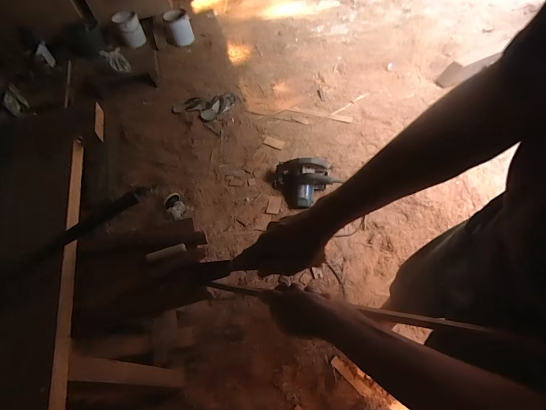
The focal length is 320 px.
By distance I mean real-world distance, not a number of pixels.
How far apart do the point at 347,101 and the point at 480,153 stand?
1.490 meters

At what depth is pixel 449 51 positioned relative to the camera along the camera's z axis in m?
1.699

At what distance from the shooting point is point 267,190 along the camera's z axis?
4.787ft

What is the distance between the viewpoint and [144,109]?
1.770 meters

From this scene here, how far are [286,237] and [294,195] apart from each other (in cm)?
97.1

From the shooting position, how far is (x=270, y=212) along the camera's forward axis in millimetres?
1392

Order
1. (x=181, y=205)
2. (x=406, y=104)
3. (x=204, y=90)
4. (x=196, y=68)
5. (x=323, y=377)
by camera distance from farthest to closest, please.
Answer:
1. (x=196, y=68)
2. (x=204, y=90)
3. (x=406, y=104)
4. (x=181, y=205)
5. (x=323, y=377)

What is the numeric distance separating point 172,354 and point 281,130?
44.64 inches

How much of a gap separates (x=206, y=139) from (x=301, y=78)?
68.3 cm

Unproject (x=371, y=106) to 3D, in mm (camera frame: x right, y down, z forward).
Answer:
(527, -526, 1684)

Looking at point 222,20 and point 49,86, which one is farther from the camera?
point 222,20

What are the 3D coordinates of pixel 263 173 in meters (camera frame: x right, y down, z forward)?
(-0.045, -0.149, 1.501)

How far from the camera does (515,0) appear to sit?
1831 mm

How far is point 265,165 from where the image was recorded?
5.014 ft

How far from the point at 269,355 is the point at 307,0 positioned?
218.0 cm

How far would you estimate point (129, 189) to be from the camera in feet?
4.813

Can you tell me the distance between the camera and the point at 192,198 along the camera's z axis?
1431 mm

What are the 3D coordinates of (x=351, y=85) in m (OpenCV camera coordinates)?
(0.445, -0.672, 1.782)

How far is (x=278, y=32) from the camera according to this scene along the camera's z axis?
202.7 centimetres

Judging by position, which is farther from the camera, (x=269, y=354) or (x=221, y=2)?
(x=221, y=2)

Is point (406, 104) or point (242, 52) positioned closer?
point (406, 104)

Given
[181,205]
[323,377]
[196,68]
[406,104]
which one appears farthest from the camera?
[196,68]

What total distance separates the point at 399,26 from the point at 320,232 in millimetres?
2010
